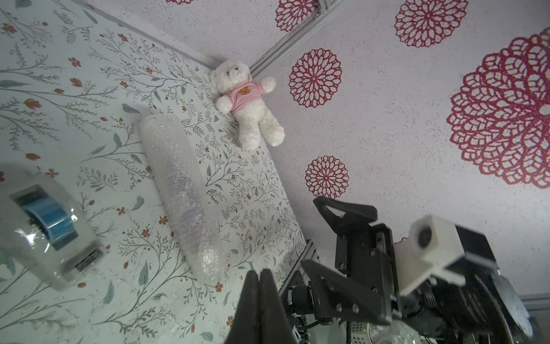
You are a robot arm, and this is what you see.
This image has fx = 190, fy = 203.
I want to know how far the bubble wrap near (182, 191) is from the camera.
roughly 33.2 centimetres
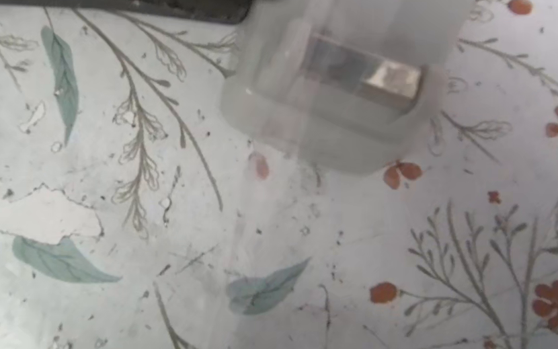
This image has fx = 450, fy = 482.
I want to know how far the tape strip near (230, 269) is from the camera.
roughly 13.3 centimetres
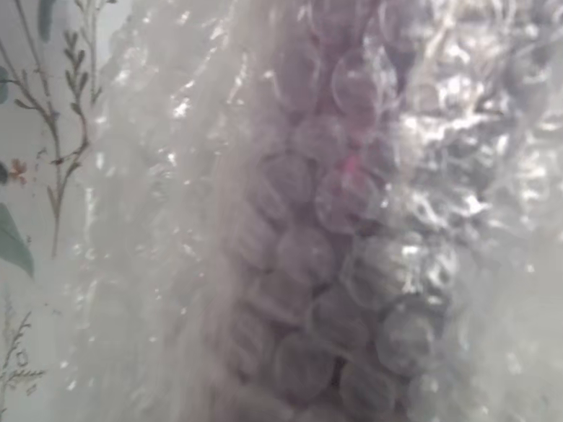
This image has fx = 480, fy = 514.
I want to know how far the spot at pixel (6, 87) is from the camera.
roughly 19.3 centimetres
